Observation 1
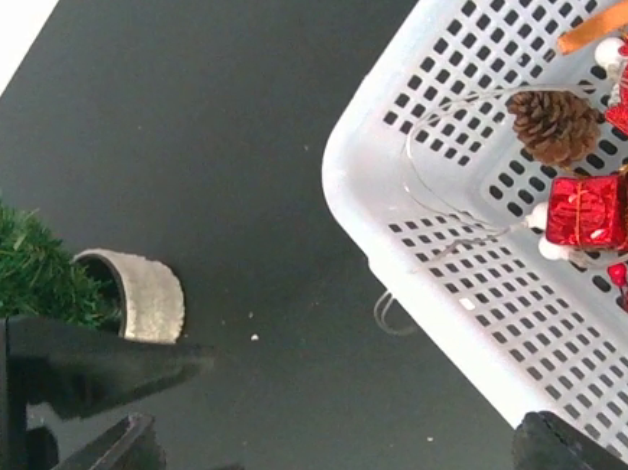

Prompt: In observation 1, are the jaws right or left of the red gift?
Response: left

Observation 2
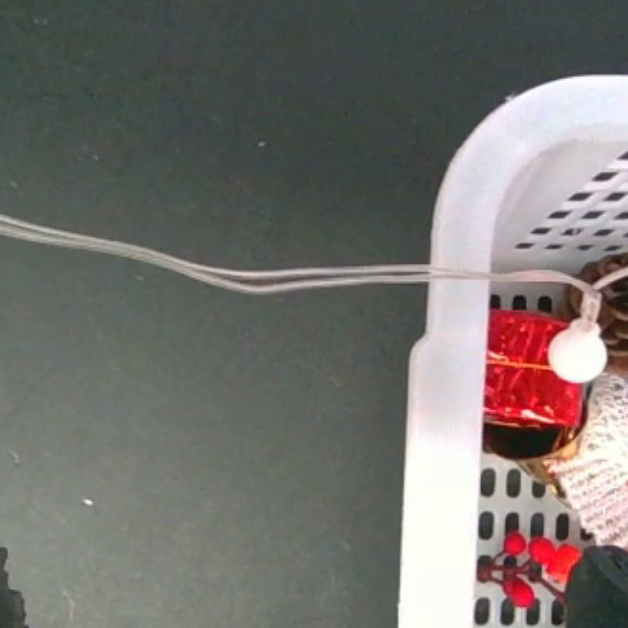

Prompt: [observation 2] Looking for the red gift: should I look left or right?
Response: right

